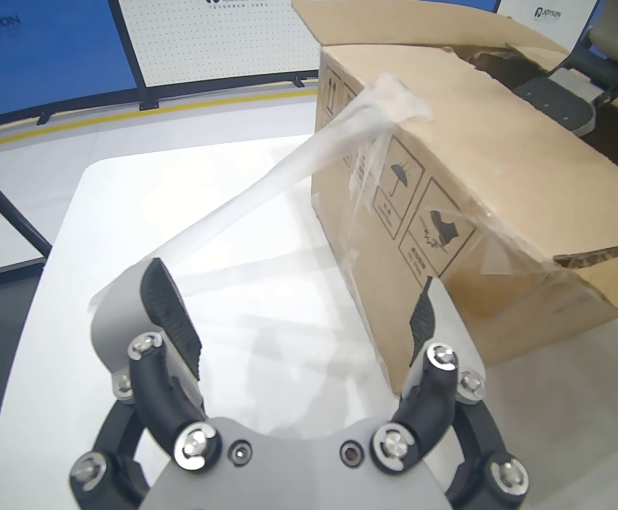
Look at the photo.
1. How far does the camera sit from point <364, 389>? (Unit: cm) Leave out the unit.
20.5
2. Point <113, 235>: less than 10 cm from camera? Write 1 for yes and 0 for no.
0
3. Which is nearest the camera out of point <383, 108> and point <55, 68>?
point <383, 108>
